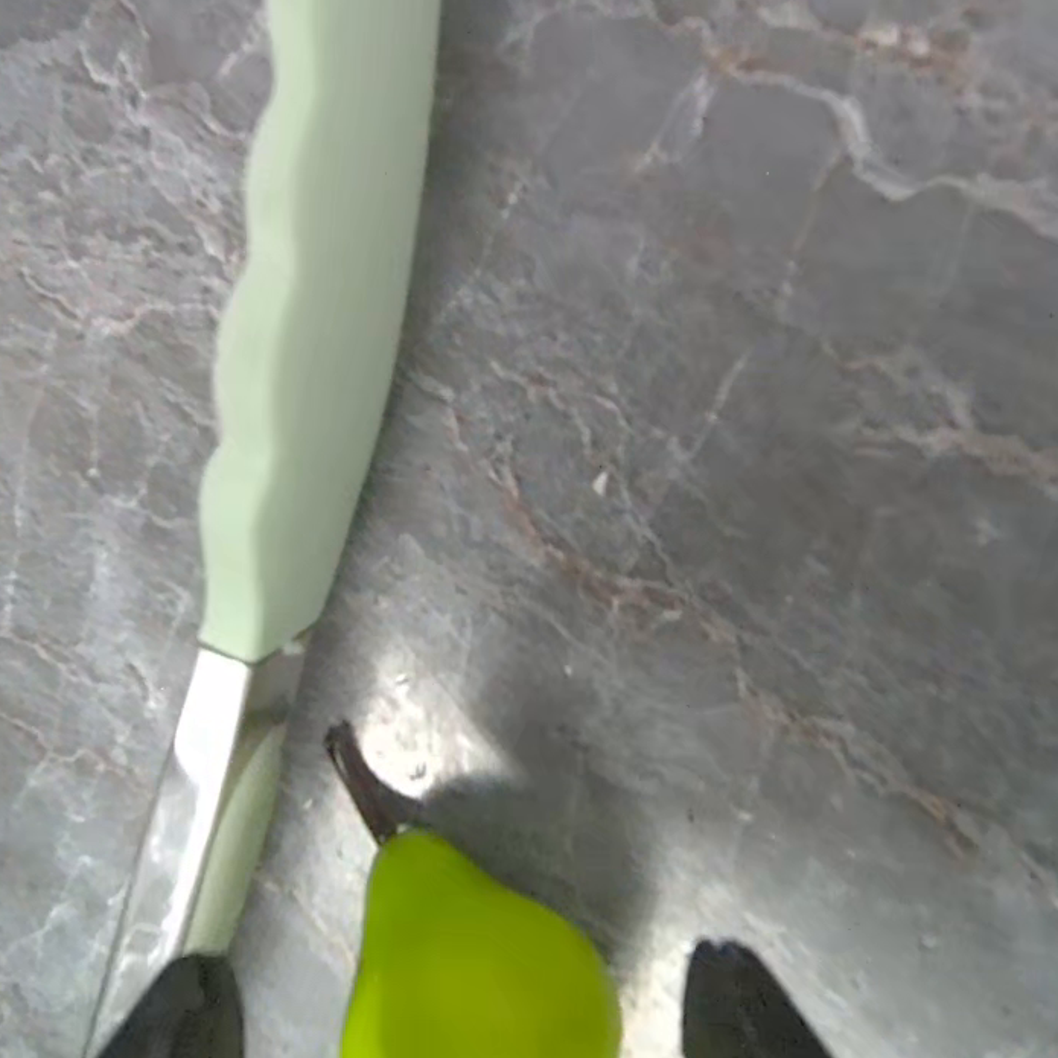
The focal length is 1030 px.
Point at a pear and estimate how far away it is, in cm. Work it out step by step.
Pixel: (483, 1008)
Edges: (359, 969), (602, 960)
Size in the image = √((602 − 359)² + (969 − 960)²) = 243 px
Actual size ≈ 2.6 cm
Depth = focal length × actual size ÷ size in the image = 1030 × 2.6 ÷ 243 = 11.0 cm
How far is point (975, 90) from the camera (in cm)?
10.5
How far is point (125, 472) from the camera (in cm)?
14.1
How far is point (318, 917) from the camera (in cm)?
13.7
